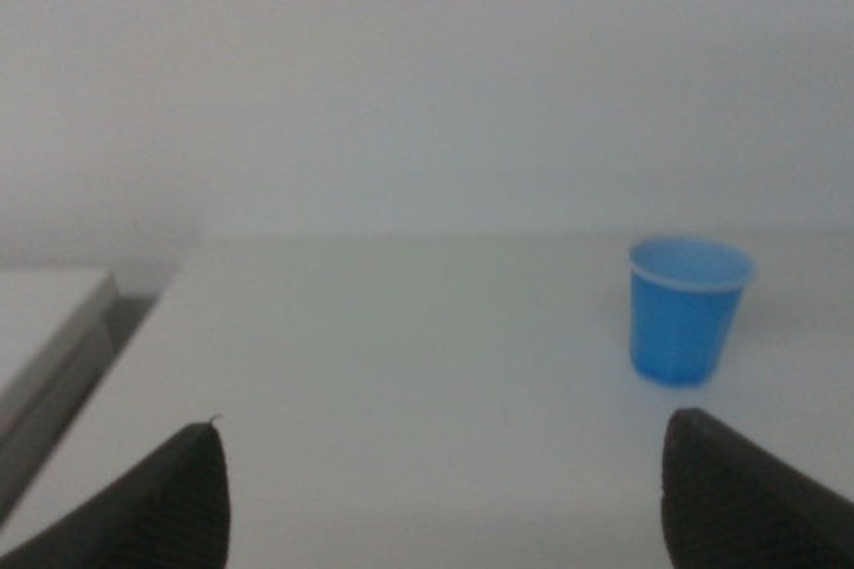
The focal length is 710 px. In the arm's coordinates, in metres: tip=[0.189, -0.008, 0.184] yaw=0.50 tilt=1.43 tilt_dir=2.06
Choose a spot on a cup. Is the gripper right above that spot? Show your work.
Cup: at (687, 308)
Where the gripper would land: below the image
Gap right in the image ≈ 0.153 m
Gap up in the image ≈ 0.261 m
Image right, in the arm's axes = (cos(yaw), sin(yaw)) = (cos(0.50), sin(0.50)) = (0.878, 0.479)
Image up, in the arm's axes = (-sin(yaw), cos(yaw)) = (-0.479, 0.878)
Move = gap right × image right + gap up × image up = 0.153 × (0.878, 0.479) + 0.261 × (-0.479, 0.878) = (0.009, 0.302) m
New position = tip + move = (0.189, -0.008) + (0.009, 0.302) = (0.198, 0.294) m
Distance to move = √(0.009² + 0.302²) = 0.302 m
Lined up (within 0.02 m)? 0.302 ≥ 0.02, so no
